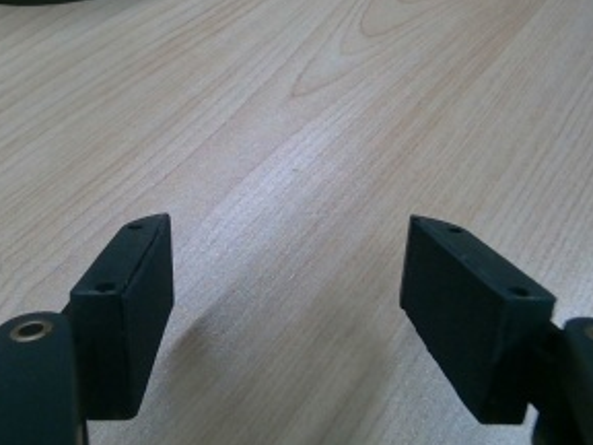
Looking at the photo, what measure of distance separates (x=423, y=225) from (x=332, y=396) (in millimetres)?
47

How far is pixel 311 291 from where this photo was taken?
122 millimetres

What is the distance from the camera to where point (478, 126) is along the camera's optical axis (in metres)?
0.160

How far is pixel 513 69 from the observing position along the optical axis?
0.585 feet

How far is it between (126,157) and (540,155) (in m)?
0.135

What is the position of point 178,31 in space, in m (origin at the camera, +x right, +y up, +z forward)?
(-0.048, 0.077, 0.175)

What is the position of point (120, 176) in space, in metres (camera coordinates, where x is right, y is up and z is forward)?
(-0.056, 0.015, 0.136)

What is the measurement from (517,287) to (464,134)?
96mm

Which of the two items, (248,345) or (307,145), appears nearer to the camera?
(248,345)

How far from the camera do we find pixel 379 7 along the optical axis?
0.635 ft

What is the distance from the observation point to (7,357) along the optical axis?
0.055 metres

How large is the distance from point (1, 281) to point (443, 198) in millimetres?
131

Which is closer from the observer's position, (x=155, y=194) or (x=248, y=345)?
(x=248, y=345)

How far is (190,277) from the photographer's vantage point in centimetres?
12.0

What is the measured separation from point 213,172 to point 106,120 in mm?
44

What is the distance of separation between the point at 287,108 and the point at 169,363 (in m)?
0.094

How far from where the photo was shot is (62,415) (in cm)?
4.7

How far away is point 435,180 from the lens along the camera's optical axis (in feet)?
0.480

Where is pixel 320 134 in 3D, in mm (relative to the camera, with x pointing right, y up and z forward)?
(7, 29, 152)

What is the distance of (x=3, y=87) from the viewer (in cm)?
15.2

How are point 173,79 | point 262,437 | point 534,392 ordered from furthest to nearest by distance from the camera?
point 173,79 > point 262,437 > point 534,392

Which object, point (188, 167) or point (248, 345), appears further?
point (188, 167)

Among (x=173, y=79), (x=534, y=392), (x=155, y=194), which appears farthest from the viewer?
(x=173, y=79)
